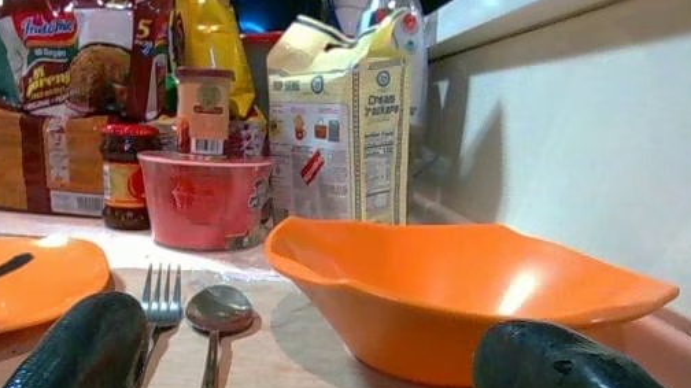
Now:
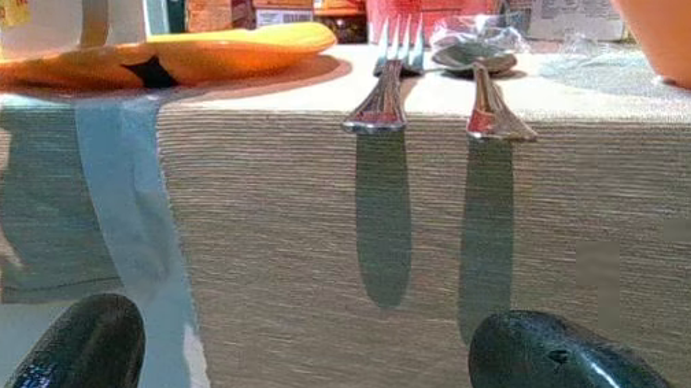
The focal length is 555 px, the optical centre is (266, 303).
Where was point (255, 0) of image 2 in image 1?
[49, 182]
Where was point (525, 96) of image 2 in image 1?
[245, 378]
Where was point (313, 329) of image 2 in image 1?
out of view
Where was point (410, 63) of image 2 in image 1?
[165, 319]
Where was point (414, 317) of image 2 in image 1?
out of view
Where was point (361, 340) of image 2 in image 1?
out of view
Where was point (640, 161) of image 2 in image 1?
out of view
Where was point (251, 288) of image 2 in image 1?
out of view
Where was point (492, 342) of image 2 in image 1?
on the gripper
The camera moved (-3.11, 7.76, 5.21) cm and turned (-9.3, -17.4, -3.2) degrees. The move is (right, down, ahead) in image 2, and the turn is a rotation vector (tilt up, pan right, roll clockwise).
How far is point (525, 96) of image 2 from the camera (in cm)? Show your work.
Match in image 1: (245, 378)
Lens distortion: small
Corrected for the turn = (245, 378) rotated by (9.3, 17.4, 3.2) degrees = (415, 291)
Parallax in y = 291 - 96 = 195 px
Pixels from centre = 291 - 303 = -12 px
Depth = (focal length × move down - pixels from centre × move ahead) / parallax = (555 × 7.76 - (-12) × 5.21) / 195 = (4306.8 - (-62.52)) / 195 = 4369.32 / 195 = 22.4 cm
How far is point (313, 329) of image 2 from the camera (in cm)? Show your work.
Match in image 1: out of view, so can't triangulate
Depth by eye ≈ 26.3 cm
